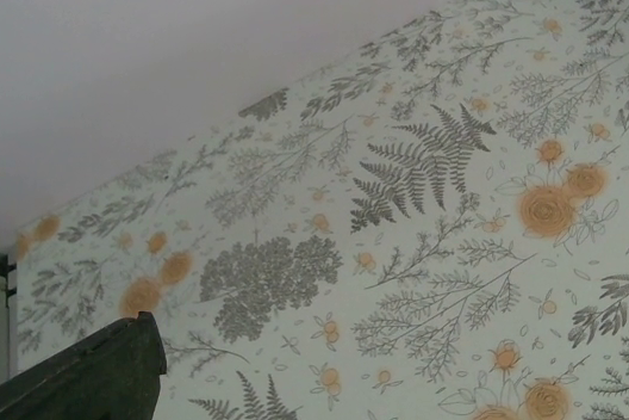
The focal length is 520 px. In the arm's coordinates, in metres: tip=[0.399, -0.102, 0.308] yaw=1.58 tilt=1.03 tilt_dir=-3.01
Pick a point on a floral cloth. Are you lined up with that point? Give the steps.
Floral cloth: pixel (549, 86)
Spot straight below the gripper: below the image
Error right in the image ≈ 0.082 m
Error up in the image ≈ 0.293 m
Image right, in the arm's axes = (cos(yaw), sin(yaw)) = (cos(1.58), sin(1.58)) = (-0.009, 1.000)
Image up, in the arm's axes = (-sin(yaw), cos(yaw)) = (-1.000, -0.009)
Move = error right * image right + error up * image up = 0.082 * (-0.009, 1.000) + 0.293 * (-1.000, -0.009) = (-0.294, 0.079) m
Goal = tip + move = (0.399, -0.102) + (-0.294, 0.079) = (0.105, -0.023) m
Distance to move = sqrt((-0.294)^2 + 0.079^2) = 0.304 m
Lined up (within 0.02 m)? 0.304 >= 0.02, so no
